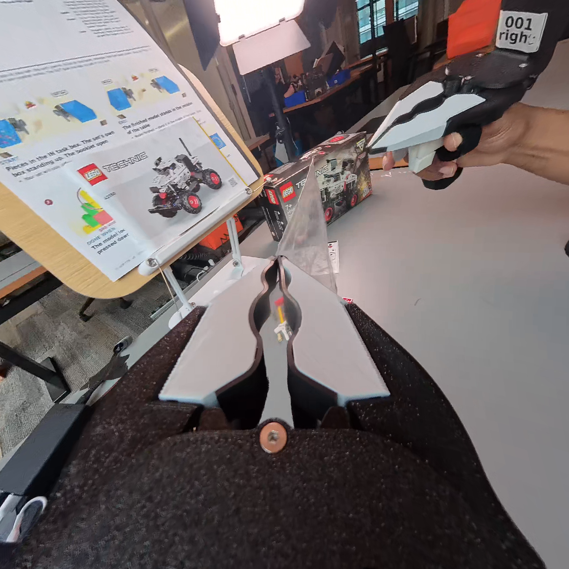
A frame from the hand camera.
depth gap the spot at <454, 51> vs the spot at <524, 518>: 178 cm
depth gap the spot at <292, 92> vs the spot at <140, 120>: 265 cm
depth gap the spot at <104, 302> vs the spot at <75, 442>: 182 cm
